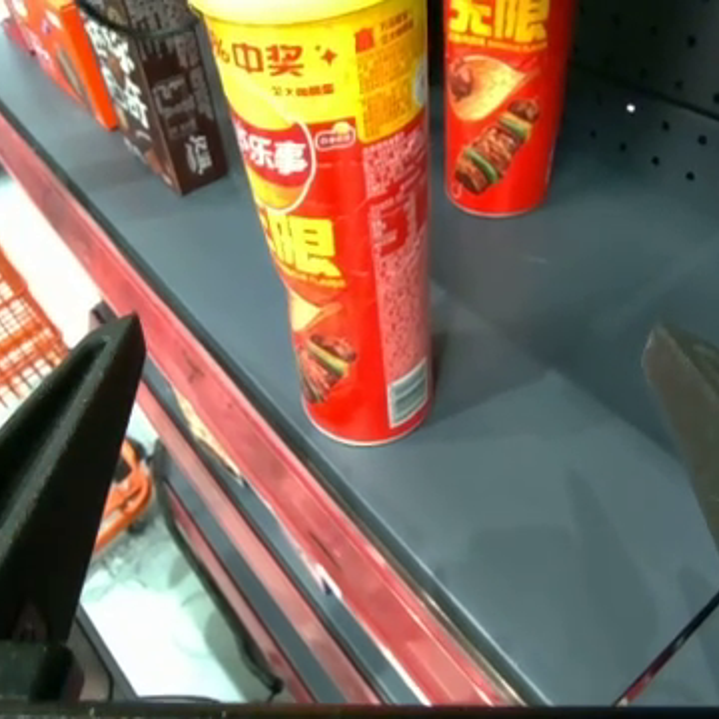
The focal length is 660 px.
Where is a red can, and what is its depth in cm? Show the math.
Location: (508, 36)
Endpoints: (446, 108), (562, 108)
Apparent span = 562 - 446 = 116 px
Real span ≈ 6.7 cm
Distance from the camera = focal length · real span / apparent span = 660 · 6.7 / 116 = 38.1 cm
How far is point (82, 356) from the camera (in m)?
0.103
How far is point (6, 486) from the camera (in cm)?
8.4
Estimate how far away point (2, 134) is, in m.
0.592
